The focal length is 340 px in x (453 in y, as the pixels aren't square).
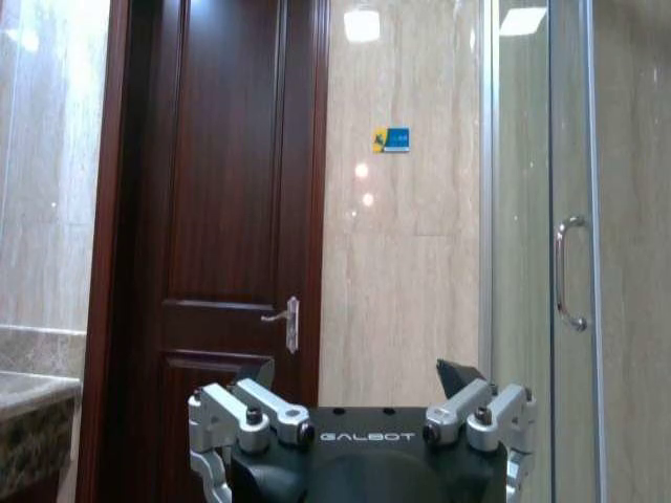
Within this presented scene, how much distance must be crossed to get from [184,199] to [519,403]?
4.351ft

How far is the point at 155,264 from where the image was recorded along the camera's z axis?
4.182ft

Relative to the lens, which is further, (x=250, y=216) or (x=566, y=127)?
(x=250, y=216)

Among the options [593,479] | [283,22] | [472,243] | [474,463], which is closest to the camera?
[474,463]

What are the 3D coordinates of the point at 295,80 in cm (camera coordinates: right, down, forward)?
(-16.7, -49.1, 126.6)

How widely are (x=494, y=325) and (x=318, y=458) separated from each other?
3.274ft

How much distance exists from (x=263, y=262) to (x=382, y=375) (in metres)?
0.509

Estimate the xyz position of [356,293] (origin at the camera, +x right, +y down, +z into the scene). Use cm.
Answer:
(5.4, 8.7, 110.0)

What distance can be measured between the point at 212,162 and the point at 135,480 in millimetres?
907

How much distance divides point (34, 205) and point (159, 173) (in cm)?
44.9

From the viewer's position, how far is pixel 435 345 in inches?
41.93

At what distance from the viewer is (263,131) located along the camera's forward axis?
1.266m

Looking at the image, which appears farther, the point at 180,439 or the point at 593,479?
the point at 180,439

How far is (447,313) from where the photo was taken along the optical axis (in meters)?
1.069

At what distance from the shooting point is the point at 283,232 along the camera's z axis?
48.51 inches

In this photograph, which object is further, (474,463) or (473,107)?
(473,107)

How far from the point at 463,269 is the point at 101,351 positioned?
1219mm

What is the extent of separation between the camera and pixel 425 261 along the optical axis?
1.087 m

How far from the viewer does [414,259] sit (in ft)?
3.579

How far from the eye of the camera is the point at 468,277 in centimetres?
107.1

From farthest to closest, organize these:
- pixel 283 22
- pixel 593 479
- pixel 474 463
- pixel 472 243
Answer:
pixel 283 22
pixel 472 243
pixel 593 479
pixel 474 463

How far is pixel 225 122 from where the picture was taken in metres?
1.283

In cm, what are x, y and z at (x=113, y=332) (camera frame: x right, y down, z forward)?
(-79.7, 19.8, 119.9)
